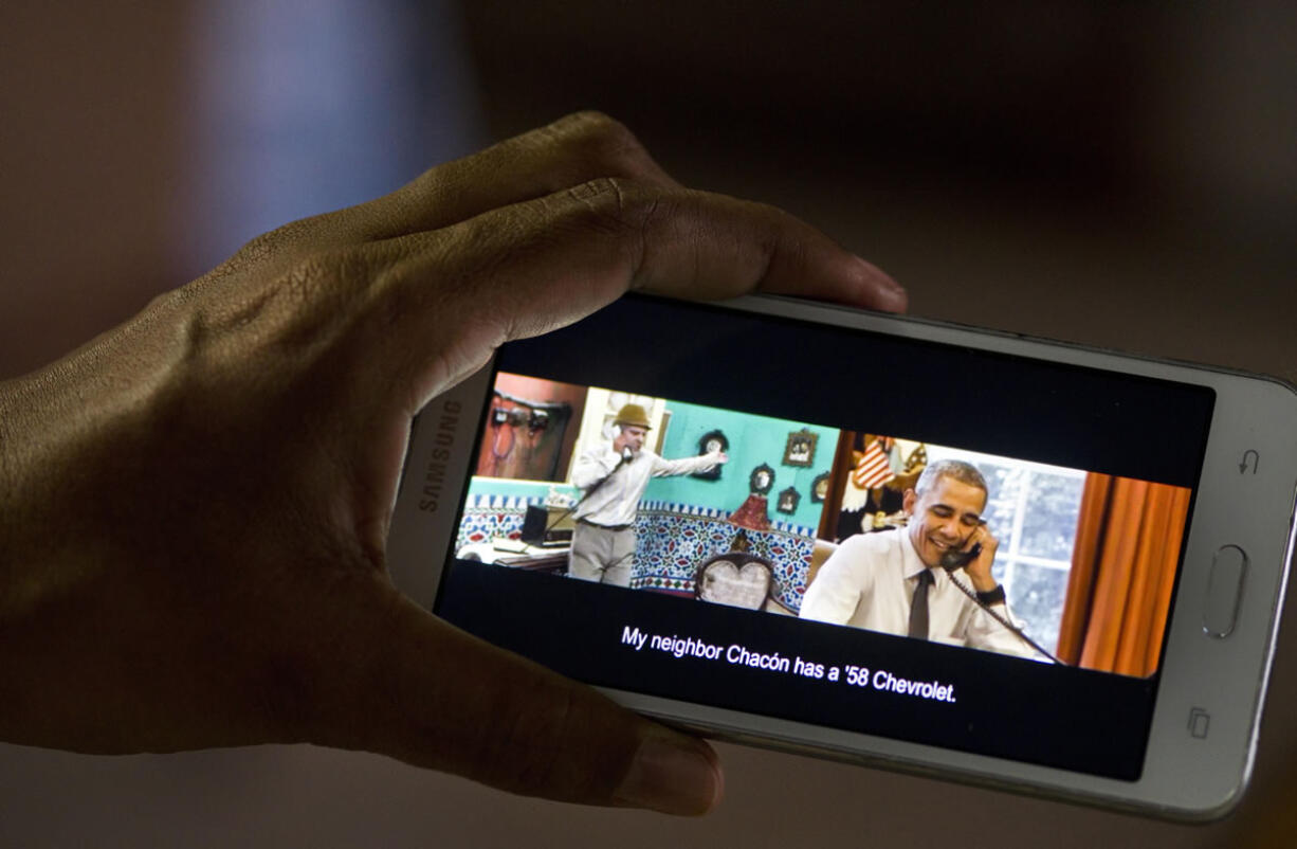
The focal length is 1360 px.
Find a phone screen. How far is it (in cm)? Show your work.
Position in the image: (837, 531)
Edges: (474, 480), (1174, 577)
Size in pixels = sqrt((1174 - 474)**2 + (577 - 480)**2) = 707 px
True size ~ 10.9 cm
Distance = focal length * true size / size in pixels = 1360 * 10.9 / 707 = 21.0 cm
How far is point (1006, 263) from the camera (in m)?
0.252
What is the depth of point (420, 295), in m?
0.191
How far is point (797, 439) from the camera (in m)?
0.212
